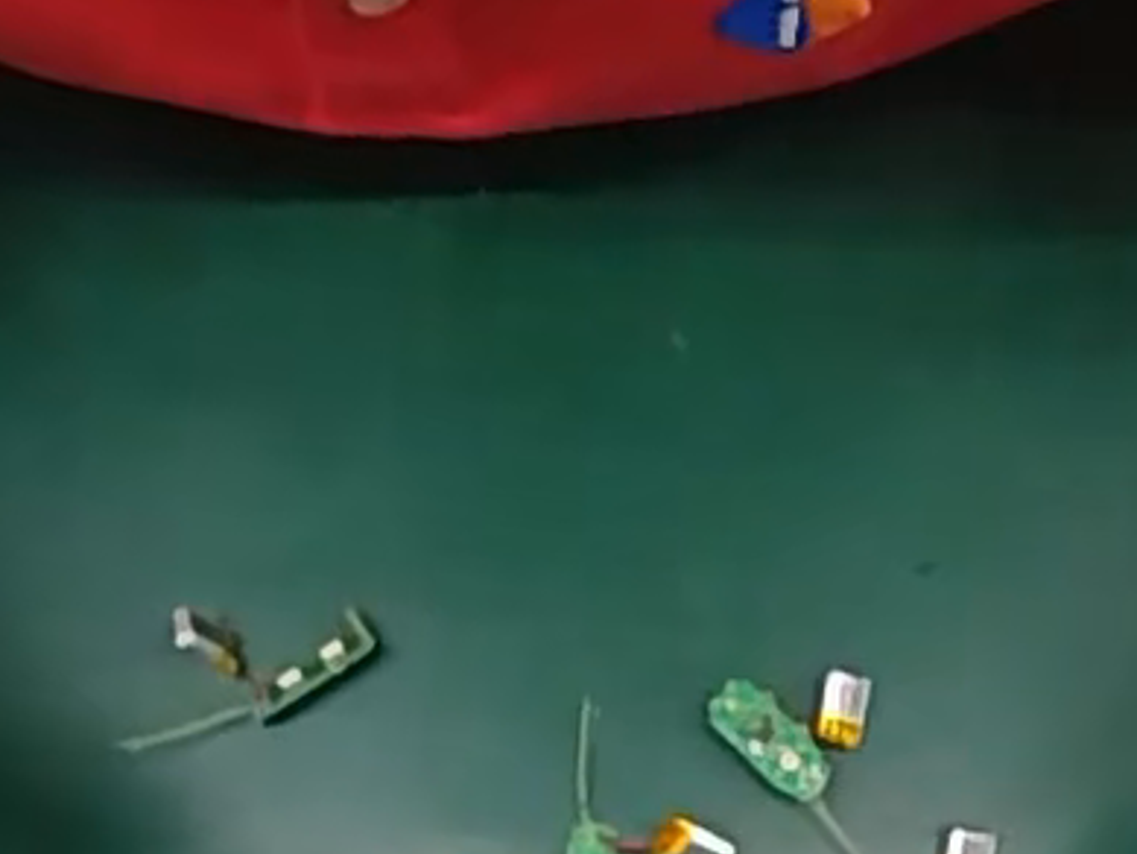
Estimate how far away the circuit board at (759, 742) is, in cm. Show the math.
Edge pixels: (716, 689), (824, 796)
True size ≈ 3.0 cm
Size in the image = sqrt((824 - 716)^2 + (796 - 689)^2) = 152 px
Focal length ≈ 1900 px
Distance from the camera = focal length * true size / size in the image = 1900 * 3.0 / 152 = 37.5 cm
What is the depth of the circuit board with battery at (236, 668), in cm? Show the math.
Edge pixels: (119, 749), (381, 635)
True size ≈ 5.8 cm
Size in the image = sqrt((381 - 119)^2 + (749 - 635)^2) = 286 px
Distance from the camera = focal length * true size / size in the image = 1900 * 5.8 / 286 = 38.5 cm
